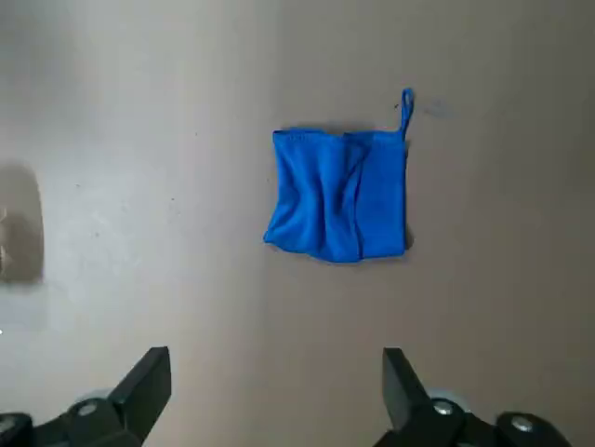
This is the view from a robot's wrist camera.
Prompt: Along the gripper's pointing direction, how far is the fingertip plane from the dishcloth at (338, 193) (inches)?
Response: Along where the gripper points, the separation between its tips and the dishcloth at (338, 193) is 10.0 in.

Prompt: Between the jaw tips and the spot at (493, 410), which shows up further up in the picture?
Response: In the picture, the jaw tips appear further up.

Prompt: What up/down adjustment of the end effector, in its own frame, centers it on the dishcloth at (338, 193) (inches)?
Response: The gripper's vertical error to the dishcloth at (338, 193), expressed in its own frame, is 2.4 in up.

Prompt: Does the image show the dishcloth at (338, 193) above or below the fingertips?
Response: The dishcloth at (338, 193) appears above the fingertips in the image.

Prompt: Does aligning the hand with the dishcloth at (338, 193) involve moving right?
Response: yes

